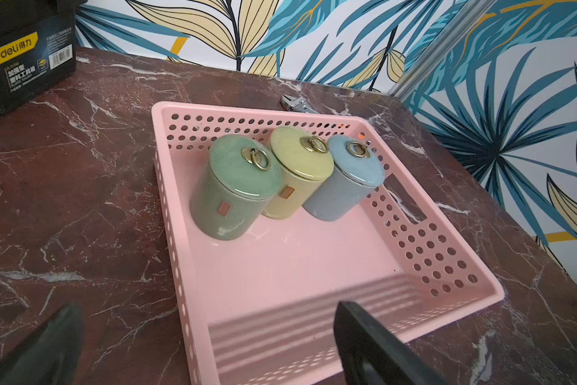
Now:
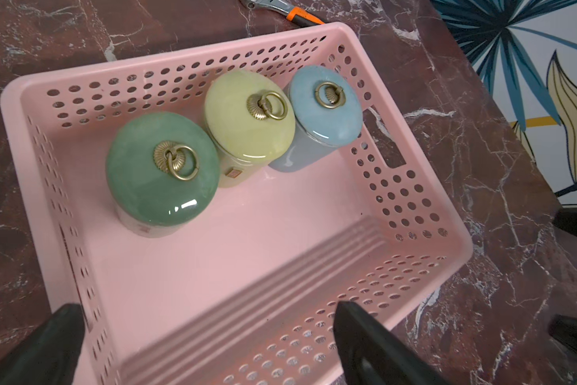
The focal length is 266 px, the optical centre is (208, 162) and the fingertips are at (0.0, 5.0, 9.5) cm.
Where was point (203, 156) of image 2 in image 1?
[273, 161]
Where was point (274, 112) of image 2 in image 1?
[319, 148]
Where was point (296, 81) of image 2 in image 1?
[332, 141]
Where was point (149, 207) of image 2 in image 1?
[236, 182]
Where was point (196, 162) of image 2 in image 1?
[268, 162]
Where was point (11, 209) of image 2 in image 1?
[118, 194]
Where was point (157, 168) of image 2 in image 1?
[244, 158]
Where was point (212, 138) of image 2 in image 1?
[275, 158]
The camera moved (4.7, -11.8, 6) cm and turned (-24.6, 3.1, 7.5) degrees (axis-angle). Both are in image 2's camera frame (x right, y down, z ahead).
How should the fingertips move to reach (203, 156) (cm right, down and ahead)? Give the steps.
Match in image 1: (273, 161)
Lens distortion: small
With the camera's turn undone = (273, 161) rotated by (24.6, -3.1, -7.5) degrees = (255, 31)
Disparity in y = 31 - 156 = -125 px
Pixels from centre = 31 - 162 = -131 px
Depth = (focal length × move down - pixels from centre × move ahead) / disparity = (266 × (-11.8) - (-131) × 6) / (-125) = (-3138.8 - (-786)) / (-125) = -2352.8 / (-125) = 18.8 cm
Right of the camera = (x - centre x) × depth / focal length = (203 - 208) × 18.8 / 266 = -0.4 cm
Down from the camera = (y - centre y) × depth / focal length = (156 - 162) × 18.8 / 266 = -0.4 cm
From the fingertips = (right, down, depth) - fingertips = (-0.4, -0.4, 18.8) - (0.0, 5.0, 9.5) = (-0.4, -5.4, 9.3) cm
If I closed now, would that point be between the fingertips? no
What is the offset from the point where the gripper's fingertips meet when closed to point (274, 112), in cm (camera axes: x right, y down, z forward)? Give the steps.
Match in image 1: (319, 148)
Lens distortion: small
With the camera's turn undone = (319, 148) rotated by (24.6, -3.1, -7.5) degrees = (305, 9)
Disparity in y = 9 - 112 = -103 px
Pixels from centre = 9 - 162 = -153 px
Depth = (focal length × move down - pixels from centre × move ahead) / disparity = (266 × (-11.8) - (-153) × 6) / (-103) = (-3138.8 - (-918)) / (-103) = -2220.8 / (-103) = 21.6 cm
Right of the camera ≈ 5.4 cm
Down from the camera ≈ -3.8 cm
From the fingertips = (right, down, depth) - fingertips = (5.4, -3.8, 21.6) - (0.0, 5.0, 9.5) = (5.4, -8.8, 12.1) cm
If I closed now, would that point be between the fingertips? no
